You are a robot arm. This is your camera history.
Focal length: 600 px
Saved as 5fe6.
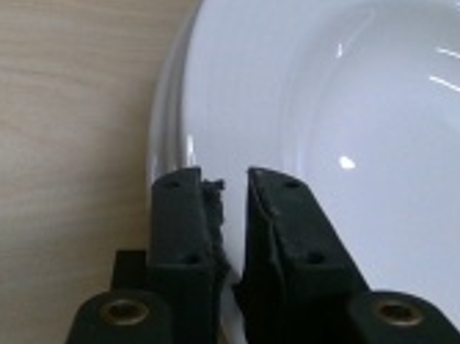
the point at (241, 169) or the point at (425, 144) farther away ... the point at (425, 144)
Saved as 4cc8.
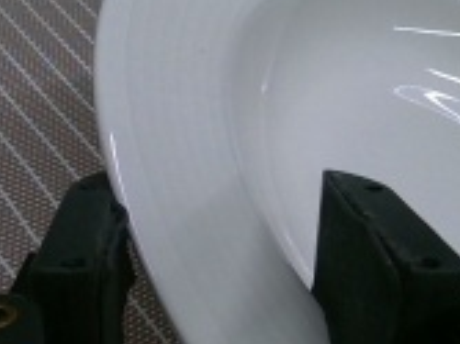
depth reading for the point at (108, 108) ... 102mm
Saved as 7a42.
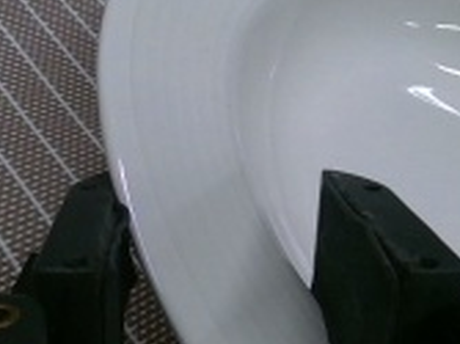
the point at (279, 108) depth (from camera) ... 167mm
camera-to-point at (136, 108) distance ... 106mm
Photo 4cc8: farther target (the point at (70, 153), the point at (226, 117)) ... the point at (70, 153)
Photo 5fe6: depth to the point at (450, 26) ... 210mm
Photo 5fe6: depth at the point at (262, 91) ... 153mm
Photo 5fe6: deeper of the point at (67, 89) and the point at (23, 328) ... the point at (67, 89)
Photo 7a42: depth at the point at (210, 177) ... 106mm
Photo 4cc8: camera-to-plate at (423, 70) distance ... 197mm
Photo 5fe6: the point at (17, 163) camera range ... 154mm
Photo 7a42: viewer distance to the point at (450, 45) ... 200mm
